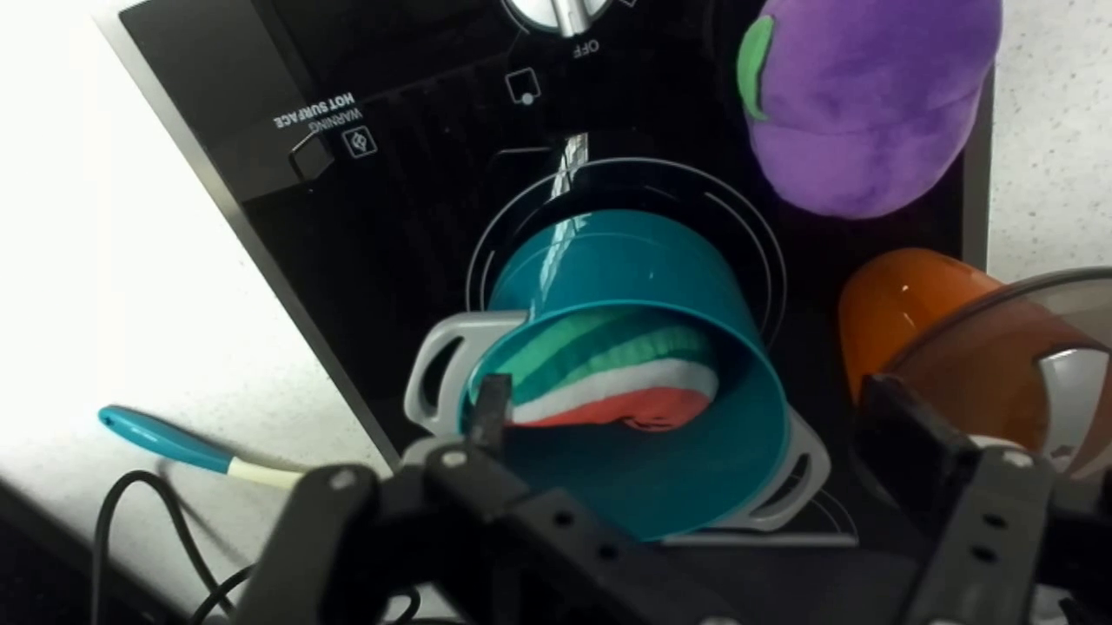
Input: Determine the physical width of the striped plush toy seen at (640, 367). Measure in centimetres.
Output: About 3.9 cm.
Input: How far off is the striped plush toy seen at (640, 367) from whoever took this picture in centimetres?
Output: 20.1 cm, roughly.
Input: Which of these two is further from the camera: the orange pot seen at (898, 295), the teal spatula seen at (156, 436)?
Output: The teal spatula.
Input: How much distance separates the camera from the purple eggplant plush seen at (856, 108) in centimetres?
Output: Roughly 17.3 cm.
